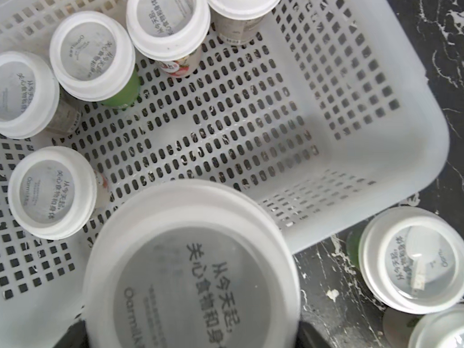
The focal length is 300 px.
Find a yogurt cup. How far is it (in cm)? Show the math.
Location: (192, 306)
Opposite edges: (83, 304), (300, 304)
Size in pixels = 300 - 83 = 217 px
Real size ~ 6.5 cm
Distance from the camera = focal length * real size / size in pixels = 300 * 6.5 / 217 = 9.0 cm
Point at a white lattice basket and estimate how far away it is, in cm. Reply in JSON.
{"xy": [423, 166], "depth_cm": 19.4}
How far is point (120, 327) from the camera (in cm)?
8.8
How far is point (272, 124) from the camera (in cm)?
30.5
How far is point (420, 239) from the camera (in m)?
0.221
